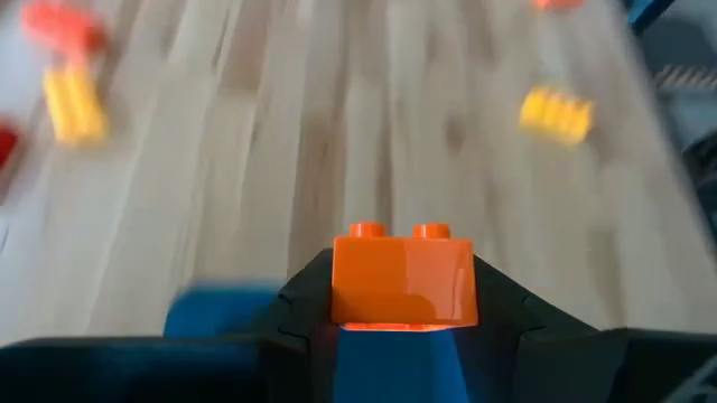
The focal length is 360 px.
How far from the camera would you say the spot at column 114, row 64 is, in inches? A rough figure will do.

Around 14 in

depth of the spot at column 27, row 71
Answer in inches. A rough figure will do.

Around 13 in

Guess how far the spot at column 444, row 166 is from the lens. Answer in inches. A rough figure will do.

Around 14 in

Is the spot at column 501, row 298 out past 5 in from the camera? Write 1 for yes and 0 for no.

0

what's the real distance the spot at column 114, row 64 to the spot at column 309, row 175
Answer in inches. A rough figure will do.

Around 9 in

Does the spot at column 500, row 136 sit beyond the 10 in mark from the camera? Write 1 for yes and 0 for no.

1

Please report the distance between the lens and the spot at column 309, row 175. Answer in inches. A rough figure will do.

Around 13 in

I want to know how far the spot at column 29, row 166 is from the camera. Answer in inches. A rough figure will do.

Around 12 in

